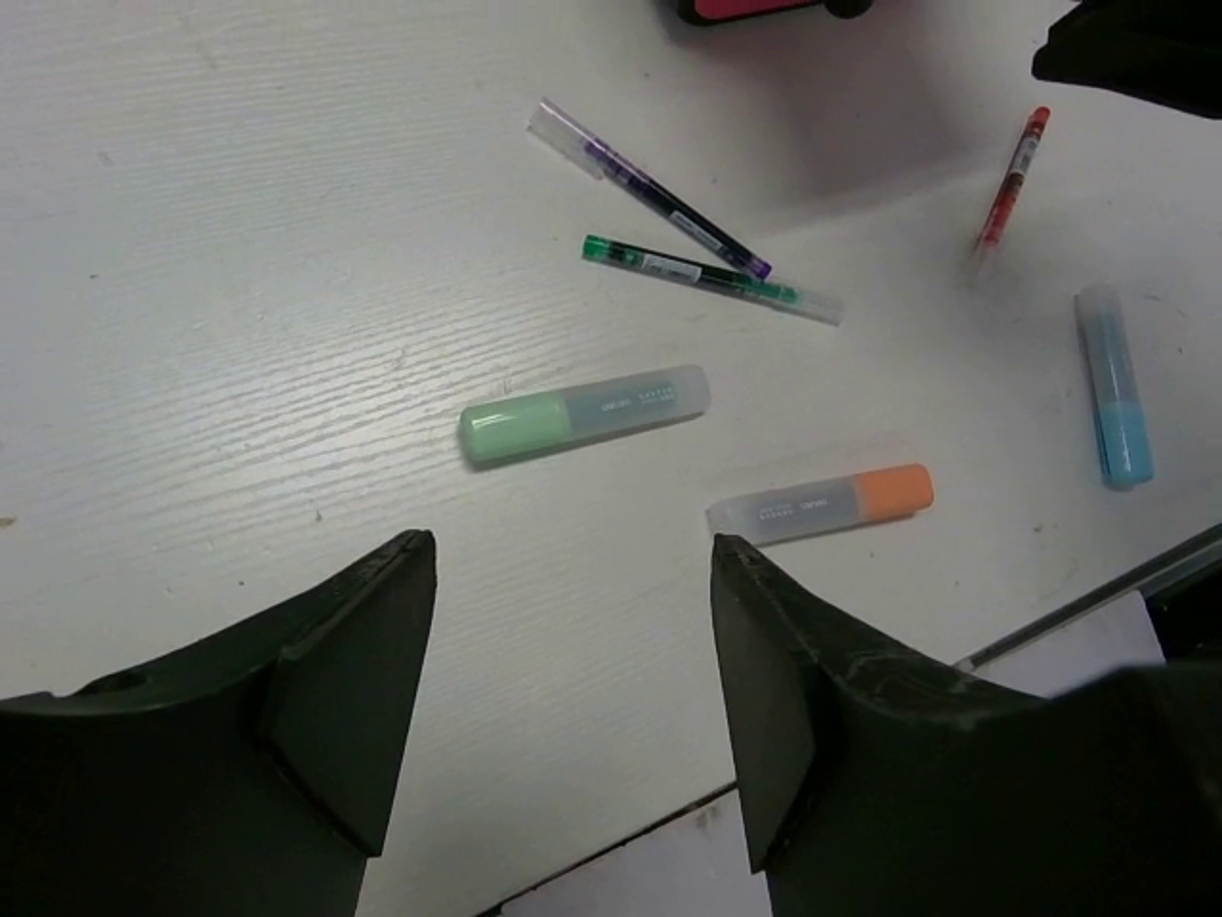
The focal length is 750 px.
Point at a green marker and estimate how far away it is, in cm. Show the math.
Location: (722, 281)
Edge pixels: (585, 245), (842, 313)
Size in pixels = sqrt((842 - 585)^2 + (313 - 245)^2) = 266 px
Actual size: about 14.1 cm
Depth = focal length * actual size / size in pixels = 750 * 14.1 / 266 = 39.8 cm
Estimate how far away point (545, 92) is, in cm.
37.3
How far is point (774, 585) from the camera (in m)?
0.112
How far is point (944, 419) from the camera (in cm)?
40.6
